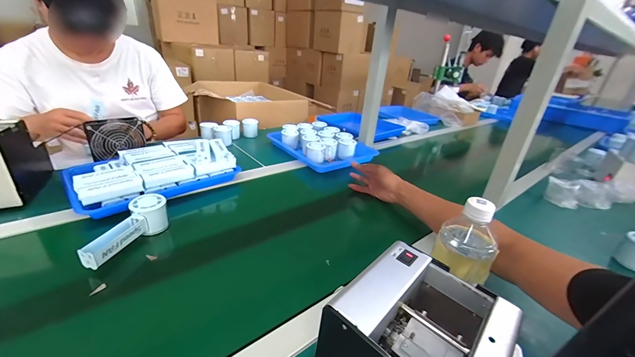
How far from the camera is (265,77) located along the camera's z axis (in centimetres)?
260.2

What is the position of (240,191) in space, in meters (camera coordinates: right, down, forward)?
(-0.205, 0.034, 0.734)

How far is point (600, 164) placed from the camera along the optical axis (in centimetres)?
95.2

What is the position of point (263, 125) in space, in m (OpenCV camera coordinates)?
(-0.220, -0.214, 1.108)

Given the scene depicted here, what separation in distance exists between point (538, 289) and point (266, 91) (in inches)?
57.34

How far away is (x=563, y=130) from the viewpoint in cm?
177.6

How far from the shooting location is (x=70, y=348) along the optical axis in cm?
79.6

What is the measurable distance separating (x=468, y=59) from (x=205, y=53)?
2.153 meters

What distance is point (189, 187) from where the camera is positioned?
0.635 m

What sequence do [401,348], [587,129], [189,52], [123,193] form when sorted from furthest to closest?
[189,52] → [587,129] → [123,193] → [401,348]

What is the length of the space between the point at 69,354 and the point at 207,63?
79.52 inches

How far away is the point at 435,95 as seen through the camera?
1581mm

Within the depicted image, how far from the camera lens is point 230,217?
74.8cm

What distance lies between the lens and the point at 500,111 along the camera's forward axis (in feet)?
5.876

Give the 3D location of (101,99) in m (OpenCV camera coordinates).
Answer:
(-0.695, -0.253, 0.882)

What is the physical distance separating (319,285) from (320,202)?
231 millimetres

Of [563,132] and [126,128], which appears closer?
[126,128]

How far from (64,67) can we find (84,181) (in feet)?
1.761

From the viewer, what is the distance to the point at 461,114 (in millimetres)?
1498

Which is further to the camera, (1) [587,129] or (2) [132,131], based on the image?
(1) [587,129]

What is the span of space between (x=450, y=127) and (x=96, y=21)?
4.747ft

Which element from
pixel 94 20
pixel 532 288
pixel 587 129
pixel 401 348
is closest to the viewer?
pixel 401 348

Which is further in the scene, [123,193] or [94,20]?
[94,20]
